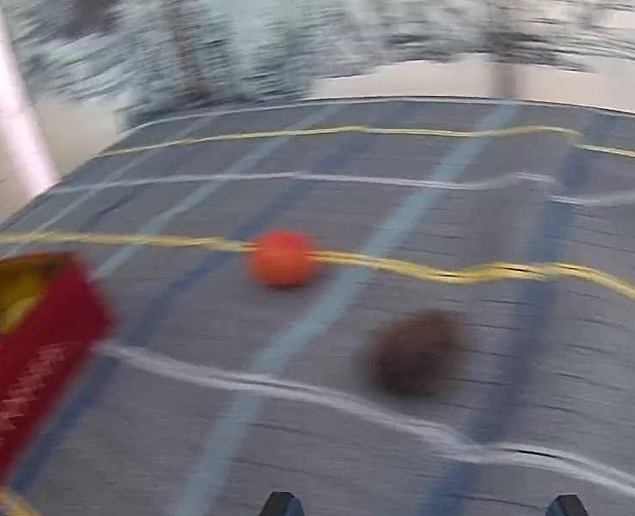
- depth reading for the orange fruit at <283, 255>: 29.5 cm
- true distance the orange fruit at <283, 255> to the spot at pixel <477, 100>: 36.4 cm
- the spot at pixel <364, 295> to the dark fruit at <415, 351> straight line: 8.2 cm
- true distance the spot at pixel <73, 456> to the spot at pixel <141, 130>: 66.3 cm
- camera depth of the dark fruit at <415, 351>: 20.2 cm
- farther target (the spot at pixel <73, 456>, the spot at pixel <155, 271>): the spot at pixel <155, 271>
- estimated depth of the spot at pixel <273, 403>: 22.8 cm
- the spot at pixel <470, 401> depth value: 20.0 cm
